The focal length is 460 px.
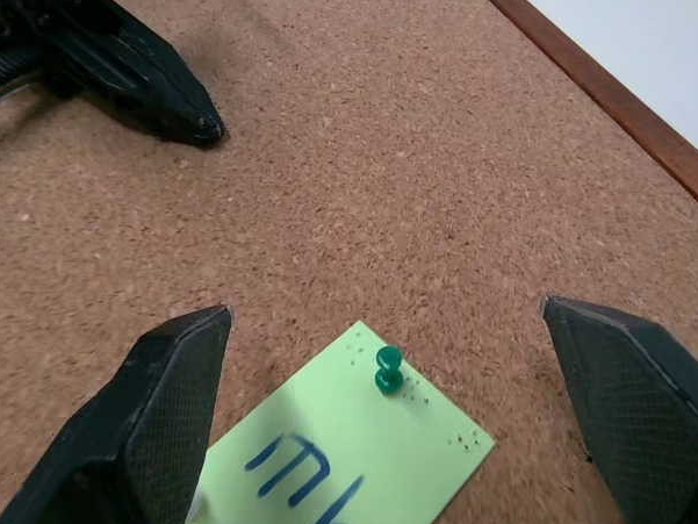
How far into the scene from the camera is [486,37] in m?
0.235

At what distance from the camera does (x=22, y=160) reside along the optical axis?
17.6 cm

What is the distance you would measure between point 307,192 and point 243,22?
0.421 ft

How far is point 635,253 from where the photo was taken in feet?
0.513

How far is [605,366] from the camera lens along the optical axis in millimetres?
78

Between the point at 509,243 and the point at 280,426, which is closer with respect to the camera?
the point at 280,426

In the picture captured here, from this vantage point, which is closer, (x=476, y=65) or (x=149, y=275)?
(x=149, y=275)

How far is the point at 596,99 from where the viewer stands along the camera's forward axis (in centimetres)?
20.8

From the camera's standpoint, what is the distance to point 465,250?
15.5cm

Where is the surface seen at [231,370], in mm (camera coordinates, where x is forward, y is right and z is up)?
(128, -33, -31)

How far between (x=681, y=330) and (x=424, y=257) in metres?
0.081

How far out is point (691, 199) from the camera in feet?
0.566

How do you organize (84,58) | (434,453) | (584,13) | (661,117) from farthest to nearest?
(584,13), (661,117), (84,58), (434,453)

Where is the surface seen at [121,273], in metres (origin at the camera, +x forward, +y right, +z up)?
(0.146, -0.074, -0.004)

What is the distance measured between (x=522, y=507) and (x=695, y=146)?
0.582 ft

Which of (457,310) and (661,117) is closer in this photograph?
(457,310)

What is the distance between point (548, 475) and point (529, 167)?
0.114m

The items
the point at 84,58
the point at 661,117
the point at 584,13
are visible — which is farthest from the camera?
the point at 584,13

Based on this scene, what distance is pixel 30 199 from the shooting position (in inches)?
6.47

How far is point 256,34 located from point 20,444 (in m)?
0.205

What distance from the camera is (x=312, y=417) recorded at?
0.397 feet

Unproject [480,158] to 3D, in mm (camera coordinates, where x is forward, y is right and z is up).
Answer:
(182, 52, 41)

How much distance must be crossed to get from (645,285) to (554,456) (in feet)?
0.226
